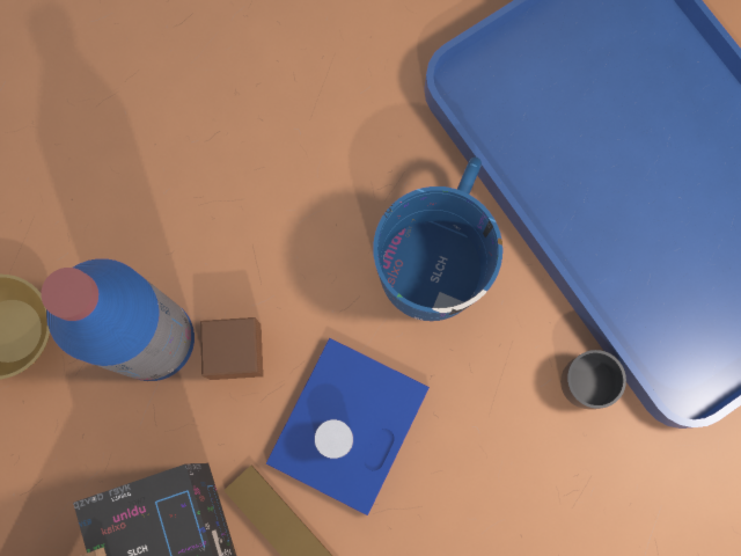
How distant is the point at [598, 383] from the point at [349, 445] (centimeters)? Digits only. 21
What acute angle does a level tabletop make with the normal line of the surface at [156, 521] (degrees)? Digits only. 90
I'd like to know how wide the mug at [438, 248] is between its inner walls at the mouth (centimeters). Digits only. 9
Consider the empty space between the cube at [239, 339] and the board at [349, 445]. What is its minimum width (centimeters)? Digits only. 3
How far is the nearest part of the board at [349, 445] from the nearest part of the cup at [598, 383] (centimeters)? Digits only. 11
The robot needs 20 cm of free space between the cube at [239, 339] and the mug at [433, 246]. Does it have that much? no
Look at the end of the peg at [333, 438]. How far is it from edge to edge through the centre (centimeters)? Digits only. 3
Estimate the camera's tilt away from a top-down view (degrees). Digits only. 11
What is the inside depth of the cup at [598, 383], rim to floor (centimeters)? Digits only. 3
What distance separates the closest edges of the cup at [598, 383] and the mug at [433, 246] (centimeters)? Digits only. 9
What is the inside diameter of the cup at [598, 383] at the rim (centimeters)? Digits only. 4
